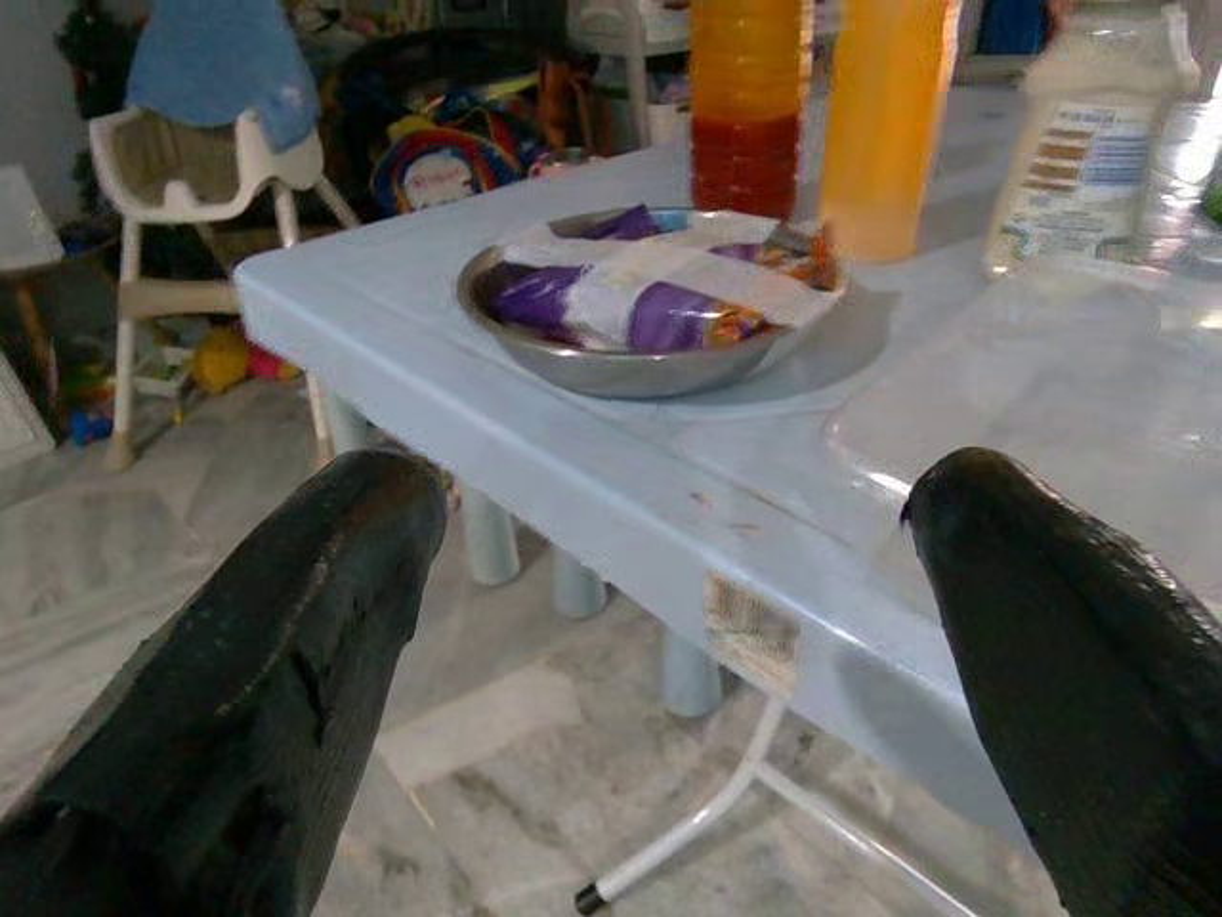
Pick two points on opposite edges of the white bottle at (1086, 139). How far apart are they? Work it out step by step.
Physical size: about 5.1 cm
Endpoints: (1028, 117), (1147, 164)
Size in the image = sqrt((1147 - 1028)^2 + (164 - 117)^2) = 128 px
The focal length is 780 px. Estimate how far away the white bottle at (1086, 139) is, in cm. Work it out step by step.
Distance = focal length * physical size / size in the image = 780 * 5.1 / 128 = 31.1 cm
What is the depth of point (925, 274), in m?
0.387
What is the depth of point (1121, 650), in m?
0.064
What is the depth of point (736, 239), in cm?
34.6
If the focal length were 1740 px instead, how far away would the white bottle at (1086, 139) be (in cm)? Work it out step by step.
Distance = focal length * physical size / size in the image = 1740 * 5.1 / 128 = 69.3 cm
